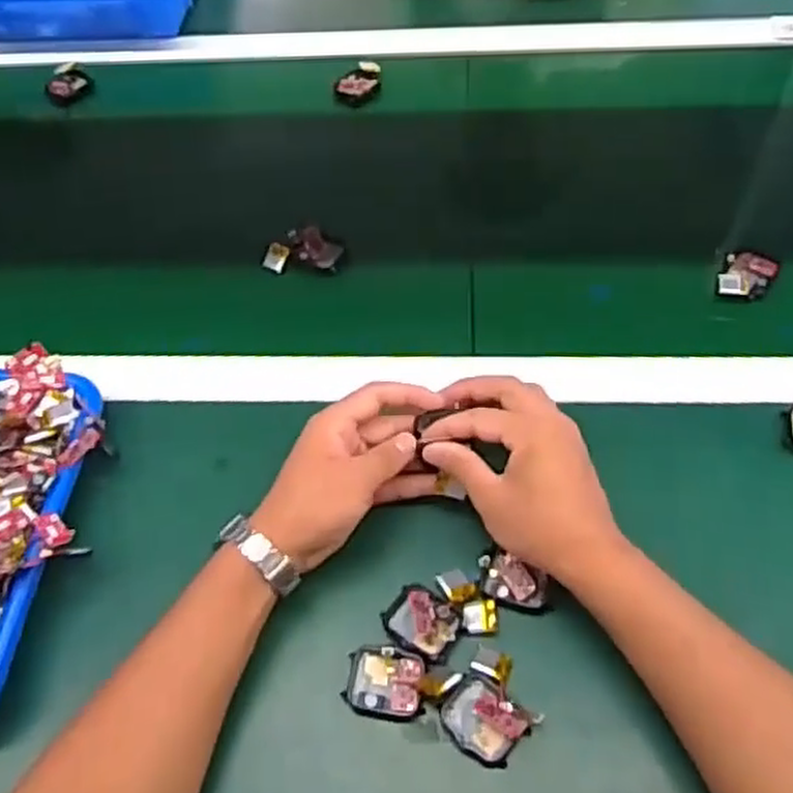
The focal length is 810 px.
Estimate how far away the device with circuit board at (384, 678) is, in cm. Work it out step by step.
Edge pixels: (342, 692), (421, 692)
Physical size ≈ 4.8 cm
Size in the image = 421 - 342 = 79 px
Depth = focal length · physical size / size in the image = 810 · 4.8 / 79 = 49.2 cm
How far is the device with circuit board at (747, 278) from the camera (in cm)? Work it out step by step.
Edge pixels: (716, 275), (778, 275)
Physical size ≈ 4.9 cm
Size in the image = 778 - 716 = 62 px
Depth = focal length · physical size / size in the image = 810 · 4.9 / 62 = 64.0 cm
